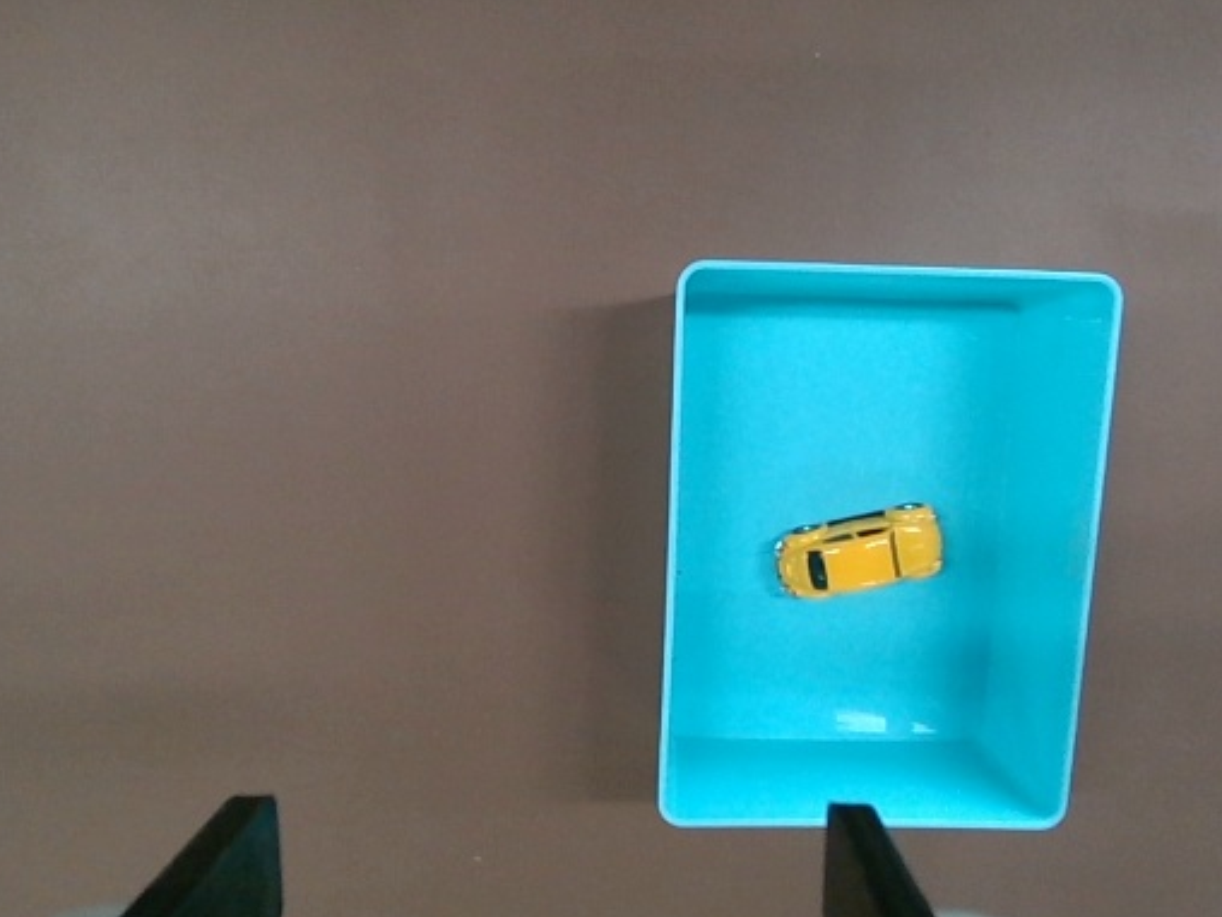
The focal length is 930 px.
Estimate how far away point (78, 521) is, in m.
0.604
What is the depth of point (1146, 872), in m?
0.660
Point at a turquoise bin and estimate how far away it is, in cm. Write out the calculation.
Pixel: (843, 391)
Endpoints: (670, 541), (1093, 556)
Span in pixels = sqrt((1093 - 670)**2 + (556 - 541)**2) = 423 px
Real span ~ 25.2 cm
Distance from the camera = focal length * real span / span in pixels = 930 * 25.2 / 423 = 55.4 cm
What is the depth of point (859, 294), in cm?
57.5
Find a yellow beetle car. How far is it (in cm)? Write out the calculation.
Pixel: (881, 547)
Endpoints: (777, 569), (942, 535)
Span in pixels = sqrt((942 - 777)**2 + (569 - 535)**2) = 168 px
Real span ~ 10.4 cm
Distance from the camera = focal length * real span / span in pixels = 930 * 10.4 / 168 = 57.6 cm
